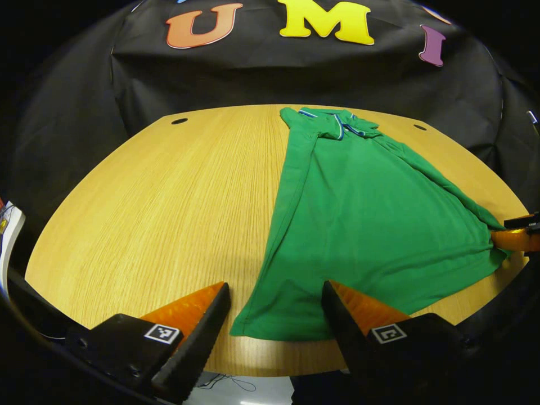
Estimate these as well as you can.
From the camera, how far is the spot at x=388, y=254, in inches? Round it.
6 inches
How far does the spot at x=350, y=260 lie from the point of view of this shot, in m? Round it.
0.14 meters
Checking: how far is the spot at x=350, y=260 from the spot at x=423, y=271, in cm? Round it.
9 centimeters
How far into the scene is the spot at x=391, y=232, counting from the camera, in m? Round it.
0.16 meters
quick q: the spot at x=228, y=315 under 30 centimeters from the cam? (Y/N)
Y
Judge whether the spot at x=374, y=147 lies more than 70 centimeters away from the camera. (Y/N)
N
